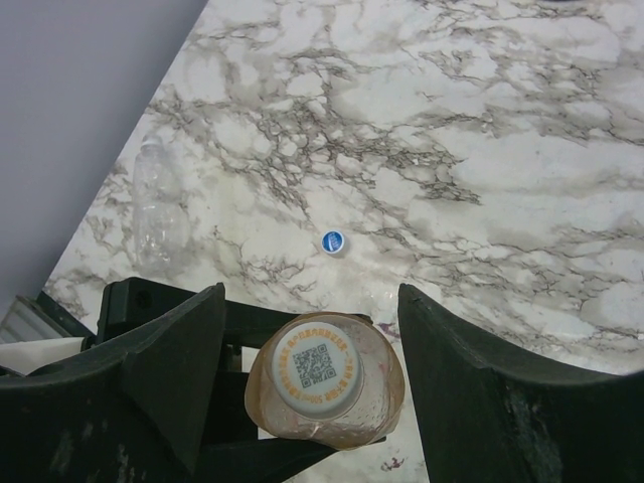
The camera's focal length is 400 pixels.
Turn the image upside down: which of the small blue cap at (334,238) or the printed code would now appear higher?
The printed code

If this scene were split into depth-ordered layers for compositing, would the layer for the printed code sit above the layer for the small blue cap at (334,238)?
Yes

